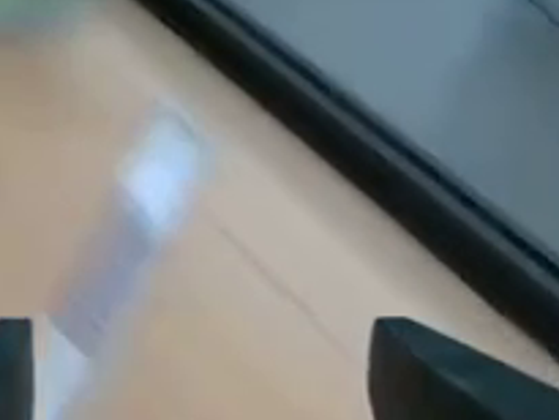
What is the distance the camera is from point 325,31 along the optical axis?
2212mm

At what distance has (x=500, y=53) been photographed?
2.377 metres

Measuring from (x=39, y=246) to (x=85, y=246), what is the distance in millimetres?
15

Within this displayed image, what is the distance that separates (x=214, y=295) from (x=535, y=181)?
1794 mm

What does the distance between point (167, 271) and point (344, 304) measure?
2.29 inches

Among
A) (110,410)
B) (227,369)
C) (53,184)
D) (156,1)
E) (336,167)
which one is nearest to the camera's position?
(110,410)

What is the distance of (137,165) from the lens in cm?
31.4

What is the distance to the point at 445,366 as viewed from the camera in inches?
3.67

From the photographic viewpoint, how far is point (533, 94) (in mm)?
2267

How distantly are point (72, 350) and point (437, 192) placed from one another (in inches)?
5.82

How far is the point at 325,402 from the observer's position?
261 mm

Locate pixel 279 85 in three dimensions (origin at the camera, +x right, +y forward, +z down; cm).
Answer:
(-0.2, 35.6, -4.9)

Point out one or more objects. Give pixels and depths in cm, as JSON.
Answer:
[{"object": "toothbrush", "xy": [126, 238], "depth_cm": 27.9}]

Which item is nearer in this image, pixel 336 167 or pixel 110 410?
pixel 110 410

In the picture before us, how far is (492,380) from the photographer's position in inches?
3.57

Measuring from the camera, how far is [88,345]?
24.2 centimetres

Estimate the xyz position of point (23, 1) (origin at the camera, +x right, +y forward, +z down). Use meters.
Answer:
(-0.104, 0.346, -0.085)
